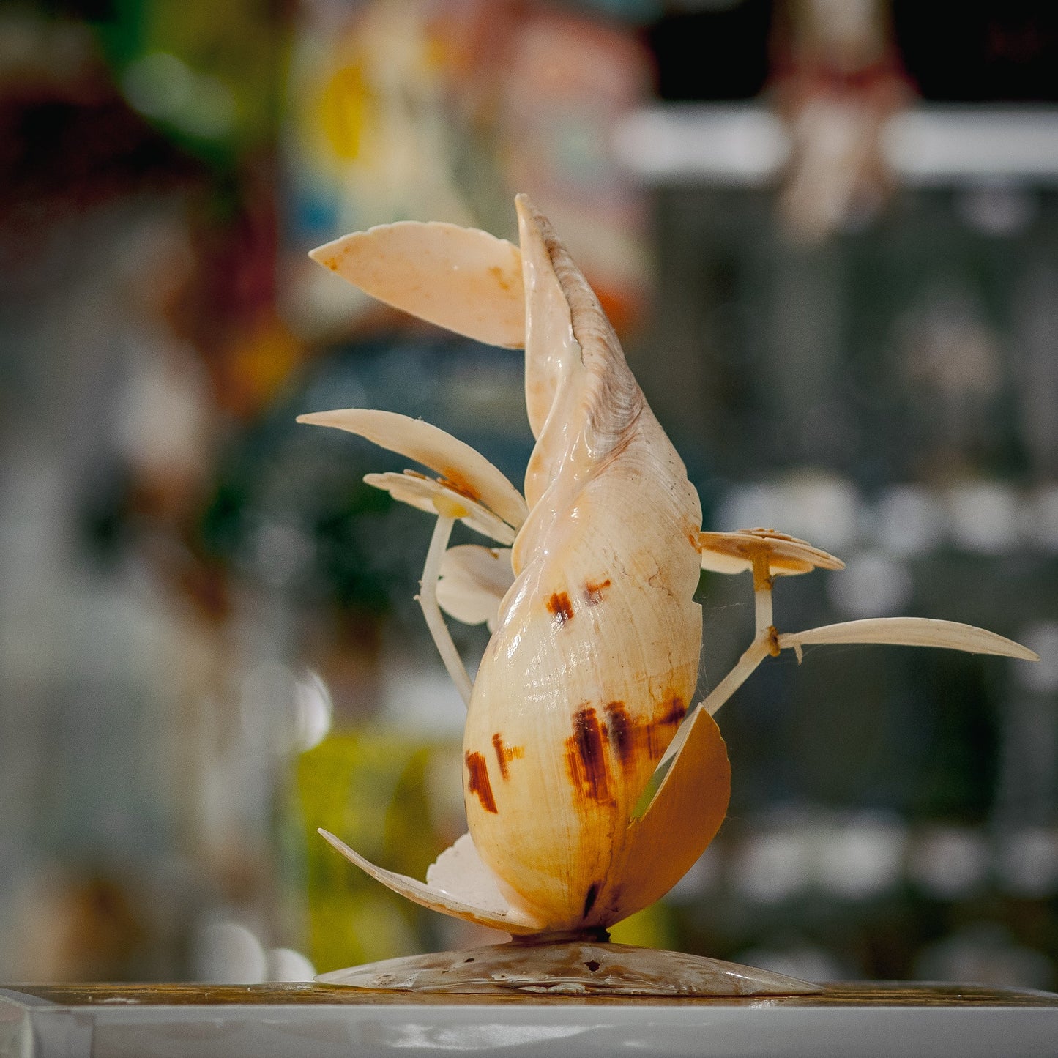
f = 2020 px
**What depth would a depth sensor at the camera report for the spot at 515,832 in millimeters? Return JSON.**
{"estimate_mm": 319}

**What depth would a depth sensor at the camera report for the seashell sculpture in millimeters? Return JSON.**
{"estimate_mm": 316}

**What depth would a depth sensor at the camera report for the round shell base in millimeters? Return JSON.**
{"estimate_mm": 308}

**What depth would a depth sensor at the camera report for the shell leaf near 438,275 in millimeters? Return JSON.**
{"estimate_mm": 361}

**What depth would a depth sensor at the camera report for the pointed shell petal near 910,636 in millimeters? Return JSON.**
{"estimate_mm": 328}

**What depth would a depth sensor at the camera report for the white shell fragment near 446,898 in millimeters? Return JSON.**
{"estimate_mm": 320}

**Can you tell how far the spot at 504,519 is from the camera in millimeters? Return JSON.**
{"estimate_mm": 350}

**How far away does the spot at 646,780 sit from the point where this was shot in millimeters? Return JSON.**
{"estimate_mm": 322}

